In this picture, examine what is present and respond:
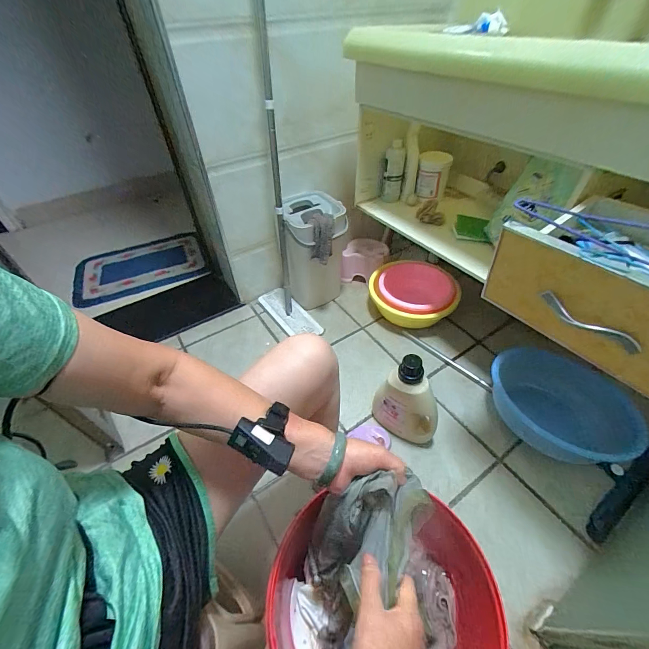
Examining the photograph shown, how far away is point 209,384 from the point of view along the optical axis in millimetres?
381

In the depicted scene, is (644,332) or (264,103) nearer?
(644,332)

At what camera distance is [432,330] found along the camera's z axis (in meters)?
1.248

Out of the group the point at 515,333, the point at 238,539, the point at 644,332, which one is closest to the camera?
the point at 644,332

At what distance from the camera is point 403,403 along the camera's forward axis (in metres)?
0.800

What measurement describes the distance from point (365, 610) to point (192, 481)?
26.1cm

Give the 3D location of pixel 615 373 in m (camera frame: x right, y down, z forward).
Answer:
(0.430, 0.072, 0.465)

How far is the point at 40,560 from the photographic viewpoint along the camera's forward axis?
8.36 inches

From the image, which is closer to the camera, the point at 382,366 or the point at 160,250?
the point at 382,366

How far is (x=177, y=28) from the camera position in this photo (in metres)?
0.756

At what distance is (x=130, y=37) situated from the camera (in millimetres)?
850

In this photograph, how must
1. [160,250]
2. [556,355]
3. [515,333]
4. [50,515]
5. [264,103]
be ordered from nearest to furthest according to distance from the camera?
[50,515], [264,103], [556,355], [515,333], [160,250]

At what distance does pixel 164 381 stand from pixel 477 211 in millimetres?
1153

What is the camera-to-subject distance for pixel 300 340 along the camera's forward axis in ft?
1.716

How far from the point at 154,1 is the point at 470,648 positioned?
136.8 cm

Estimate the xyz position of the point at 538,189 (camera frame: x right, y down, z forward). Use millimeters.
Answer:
(532, -336, 783)

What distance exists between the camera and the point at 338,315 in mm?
1288

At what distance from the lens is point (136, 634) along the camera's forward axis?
269mm

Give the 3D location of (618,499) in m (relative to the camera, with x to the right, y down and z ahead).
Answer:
(0.741, 0.441, 0.793)

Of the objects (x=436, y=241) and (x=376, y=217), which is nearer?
(x=436, y=241)

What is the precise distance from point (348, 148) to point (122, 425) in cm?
118.6

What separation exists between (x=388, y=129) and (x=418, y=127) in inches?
4.14

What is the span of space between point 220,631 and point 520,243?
2.463 feet
